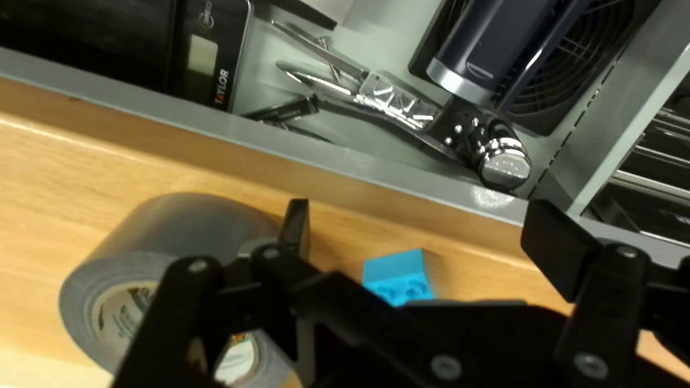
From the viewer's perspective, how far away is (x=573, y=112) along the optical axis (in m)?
0.313

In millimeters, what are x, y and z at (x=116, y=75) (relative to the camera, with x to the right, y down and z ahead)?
(-179, -88, 304)

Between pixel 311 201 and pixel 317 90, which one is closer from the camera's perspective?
pixel 311 201

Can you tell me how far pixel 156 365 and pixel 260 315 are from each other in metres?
0.036

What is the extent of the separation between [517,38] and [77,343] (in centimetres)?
30.5

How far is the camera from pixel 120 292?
0.210 m

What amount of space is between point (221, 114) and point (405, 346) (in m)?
0.214

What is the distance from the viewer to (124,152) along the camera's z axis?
0.635 ft

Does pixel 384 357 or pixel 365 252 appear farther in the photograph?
pixel 365 252

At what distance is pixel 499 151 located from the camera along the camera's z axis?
0.941ft

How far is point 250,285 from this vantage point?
0.352 feet

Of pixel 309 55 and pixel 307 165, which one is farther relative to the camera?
pixel 309 55

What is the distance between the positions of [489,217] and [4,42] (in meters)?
0.374

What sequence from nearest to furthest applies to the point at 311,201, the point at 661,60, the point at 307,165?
the point at 311,201, the point at 307,165, the point at 661,60

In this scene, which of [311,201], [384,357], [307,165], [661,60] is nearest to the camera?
[384,357]

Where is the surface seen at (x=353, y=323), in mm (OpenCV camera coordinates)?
(1, 28, 82)

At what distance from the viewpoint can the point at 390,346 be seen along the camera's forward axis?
75mm

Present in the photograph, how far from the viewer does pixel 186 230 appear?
17.5cm

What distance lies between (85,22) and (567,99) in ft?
1.184

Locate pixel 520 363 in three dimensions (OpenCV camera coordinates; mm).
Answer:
(35, 35, 79)

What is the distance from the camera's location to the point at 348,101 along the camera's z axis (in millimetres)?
318

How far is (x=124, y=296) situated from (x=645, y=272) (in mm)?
230

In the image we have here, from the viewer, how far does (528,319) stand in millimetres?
91
